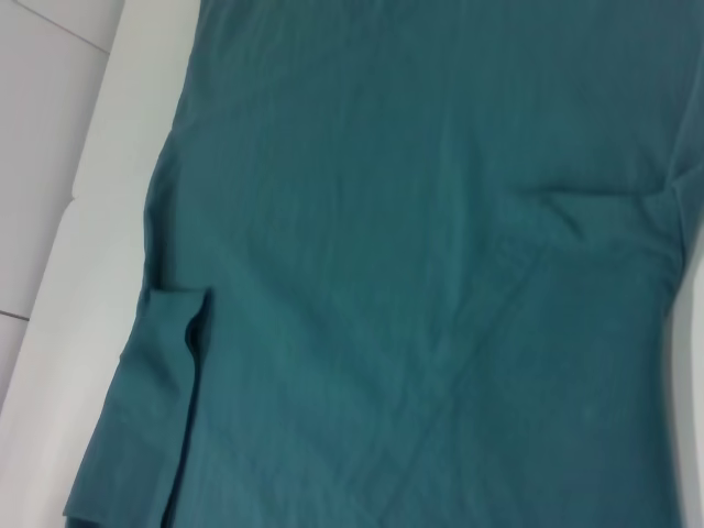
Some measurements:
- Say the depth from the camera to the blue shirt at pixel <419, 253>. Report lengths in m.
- 0.372 metres
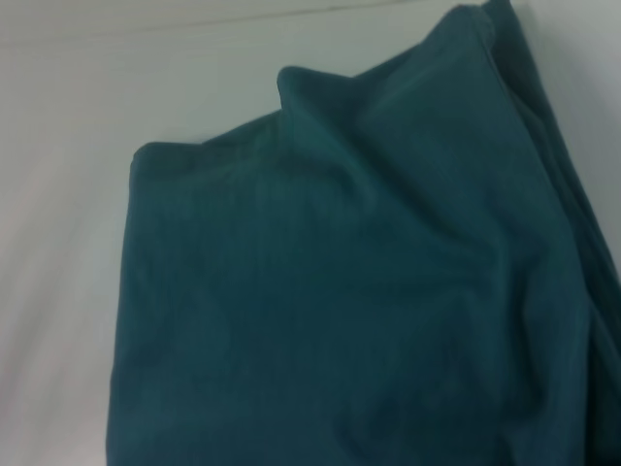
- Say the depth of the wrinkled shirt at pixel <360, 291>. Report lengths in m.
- 0.301 metres
